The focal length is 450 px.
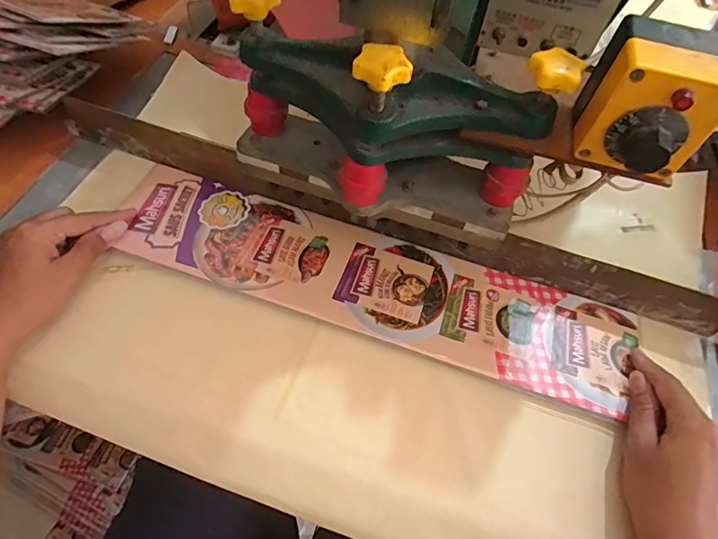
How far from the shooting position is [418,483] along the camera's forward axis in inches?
14.50

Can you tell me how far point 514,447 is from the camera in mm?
384

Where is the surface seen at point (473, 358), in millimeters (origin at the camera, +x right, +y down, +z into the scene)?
(107, 83, 418)

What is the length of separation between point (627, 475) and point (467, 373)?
0.144m

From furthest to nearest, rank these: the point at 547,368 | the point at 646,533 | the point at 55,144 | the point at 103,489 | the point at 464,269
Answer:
the point at 103,489, the point at 55,144, the point at 464,269, the point at 547,368, the point at 646,533

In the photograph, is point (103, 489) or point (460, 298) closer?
point (460, 298)

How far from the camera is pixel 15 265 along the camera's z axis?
377 mm

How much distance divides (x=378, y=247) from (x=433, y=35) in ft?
0.778

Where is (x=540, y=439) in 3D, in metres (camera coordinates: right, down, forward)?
(0.158, 0.147, 0.390)

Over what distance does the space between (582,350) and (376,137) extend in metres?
0.287

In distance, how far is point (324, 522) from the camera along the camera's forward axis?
0.367 metres

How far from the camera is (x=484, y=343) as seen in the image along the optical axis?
428 mm

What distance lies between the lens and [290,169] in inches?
16.64

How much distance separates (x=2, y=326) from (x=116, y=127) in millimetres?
254

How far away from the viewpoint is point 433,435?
383mm

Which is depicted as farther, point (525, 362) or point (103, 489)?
point (103, 489)

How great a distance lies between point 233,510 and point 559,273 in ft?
1.484

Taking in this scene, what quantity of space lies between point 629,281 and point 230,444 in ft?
1.311

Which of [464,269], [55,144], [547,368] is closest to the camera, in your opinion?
[547,368]

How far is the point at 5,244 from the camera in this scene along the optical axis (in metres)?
0.386

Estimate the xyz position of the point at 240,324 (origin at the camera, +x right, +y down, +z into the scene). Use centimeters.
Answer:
(-11.2, 5.1, 42.2)

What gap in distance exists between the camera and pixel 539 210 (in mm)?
424

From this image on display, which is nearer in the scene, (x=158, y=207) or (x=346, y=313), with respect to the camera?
(x=346, y=313)
